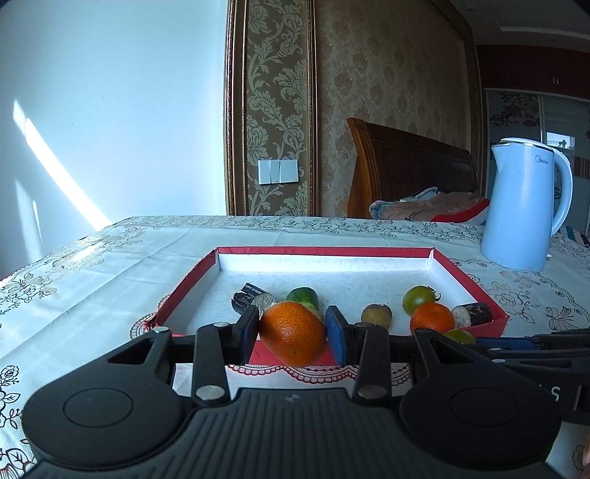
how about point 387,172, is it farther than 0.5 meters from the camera yes
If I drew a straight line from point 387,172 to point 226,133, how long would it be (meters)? 0.826 meters
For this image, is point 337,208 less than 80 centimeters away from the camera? no
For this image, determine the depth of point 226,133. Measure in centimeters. 85.8 centimeters
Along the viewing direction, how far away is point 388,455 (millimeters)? 39 millimeters
